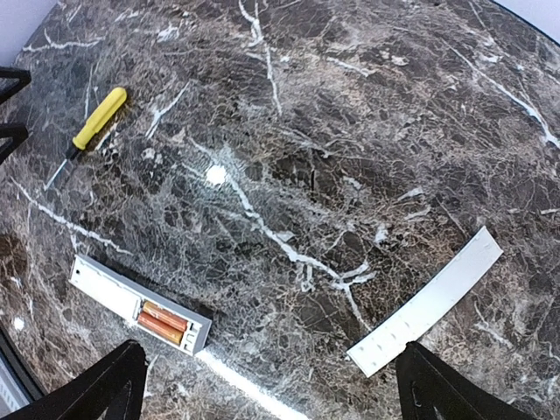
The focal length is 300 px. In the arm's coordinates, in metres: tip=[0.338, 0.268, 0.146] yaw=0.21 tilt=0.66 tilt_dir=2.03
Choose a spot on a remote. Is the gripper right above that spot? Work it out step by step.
Remote: pixel (140, 312)
Spot straight below the gripper: (305, 310)
Gap right in the image ≈ -0.134 m
Gap up in the image ≈ -0.007 m
Image right, in the arm's axes = (cos(yaw), sin(yaw)) = (cos(0.21), sin(0.21)) = (0.978, 0.208)
Image up, in the arm's axes = (-sin(yaw), cos(yaw)) = (-0.208, 0.978)
Move = gap right × image right + gap up × image up = -0.134 × (0.978, 0.208) + (-0.007) × (-0.208, 0.978) = (-0.130, -0.035) m
New position = tip + move = (0.338, 0.268) + (-0.130, -0.035) = (0.208, 0.233) m
Distance to move = √((-0.130)² + (-0.035)²) = 0.135 m
Lined up (within 0.02 m)? 0.135 ≥ 0.02, so no
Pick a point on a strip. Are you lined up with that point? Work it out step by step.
Strip: pixel (429, 302)
Spot straight below the gripper: (305, 310)
Gap right in the image ≈ 0.098 m
Gap up in the image ≈ 0.003 m
Image right, in the arm's axes = (cos(yaw), sin(yaw)) = (cos(0.21), sin(0.21)) = (0.978, 0.208)
Image up, in the arm's axes = (-sin(yaw), cos(yaw)) = (-0.208, 0.978)
Move = gap right × image right + gap up × image up = 0.098 × (0.978, 0.208) + 0.003 × (-0.208, 0.978) = (0.095, 0.023) m
New position = tip + move = (0.338, 0.268) + (0.095, 0.023) = (0.433, 0.291) m
Distance to move = √(0.095² + 0.023²) = 0.098 m
Lined up (within 0.02 m)? 0.098 ≥ 0.02, so no
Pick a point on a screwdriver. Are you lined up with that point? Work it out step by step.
Screwdriver: pixel (98, 120)
Spot straight below the gripper: (305, 310)
Gap right in the image ≈ -0.216 m
Gap up in the image ≈ 0.185 m
Image right, in the arm's axes = (cos(yaw), sin(yaw)) = (cos(0.21), sin(0.21)) = (0.978, 0.208)
Image up, in the arm's axes = (-sin(yaw), cos(yaw)) = (-0.208, 0.978)
Move = gap right × image right + gap up × image up = -0.216 × (0.978, 0.208) + 0.185 × (-0.208, 0.978) = (-0.250, 0.136) m
New position = tip + move = (0.338, 0.268) + (-0.250, 0.136) = (0.088, 0.404) m
Distance to move = √((-0.250)² + 0.136²) = 0.285 m
Lined up (within 0.02 m)? 0.285 ≥ 0.02, so no
